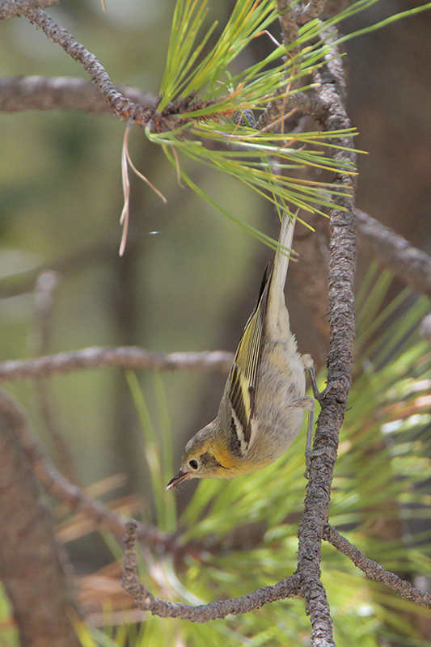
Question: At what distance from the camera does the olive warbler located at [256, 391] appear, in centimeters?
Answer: ~38.9 centimeters.

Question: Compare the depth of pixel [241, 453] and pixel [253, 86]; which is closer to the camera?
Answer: Pixel [253, 86].

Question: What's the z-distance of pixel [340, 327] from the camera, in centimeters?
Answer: ~29.1 centimeters.

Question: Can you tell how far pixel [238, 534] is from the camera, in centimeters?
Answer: ~43.9 centimeters.

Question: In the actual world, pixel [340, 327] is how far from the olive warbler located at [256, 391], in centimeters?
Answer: ~10.3 centimeters.

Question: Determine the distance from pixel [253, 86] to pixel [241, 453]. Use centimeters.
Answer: ~16.8 centimeters.

